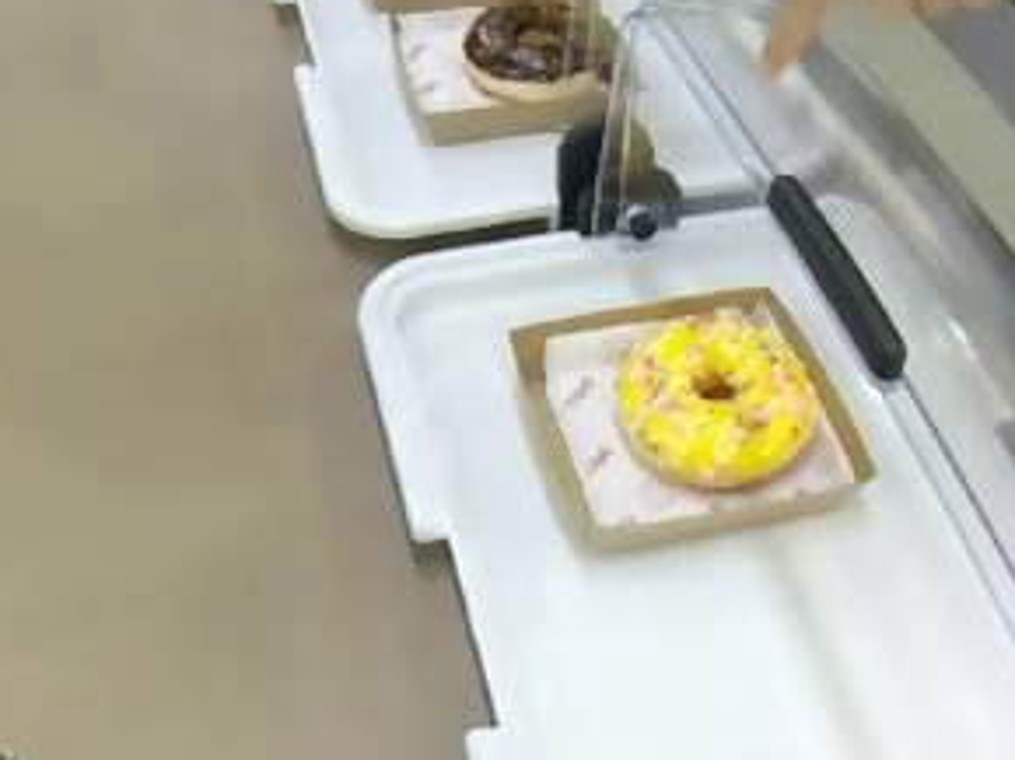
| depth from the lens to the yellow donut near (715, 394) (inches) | 24 |
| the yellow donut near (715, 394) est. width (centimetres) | 9 |
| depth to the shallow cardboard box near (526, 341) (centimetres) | 62 |
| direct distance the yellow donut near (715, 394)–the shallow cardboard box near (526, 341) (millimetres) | 97 |
